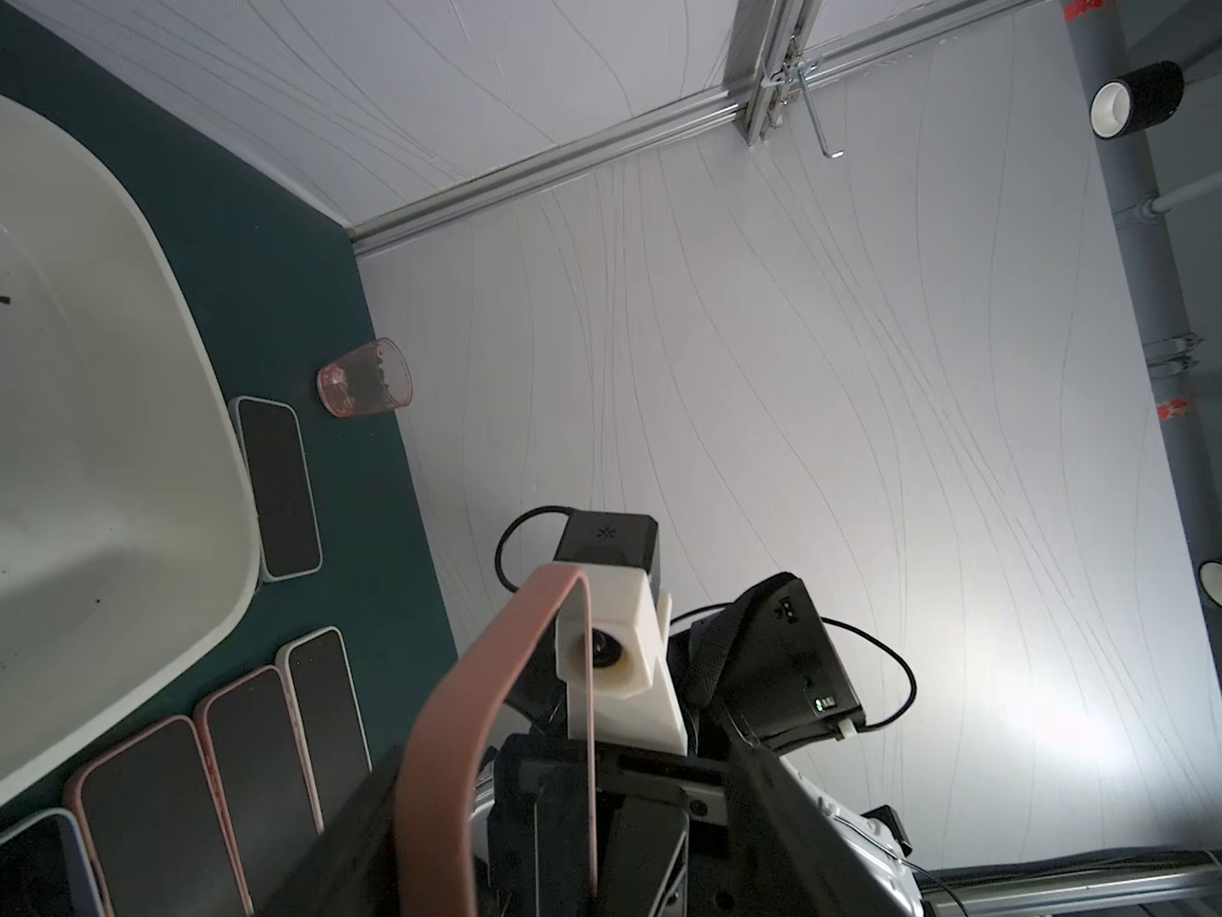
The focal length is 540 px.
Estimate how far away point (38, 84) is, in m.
0.367
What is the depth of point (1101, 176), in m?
0.647
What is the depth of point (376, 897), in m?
0.070
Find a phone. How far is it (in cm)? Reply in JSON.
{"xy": [262, 419], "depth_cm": 48.1}
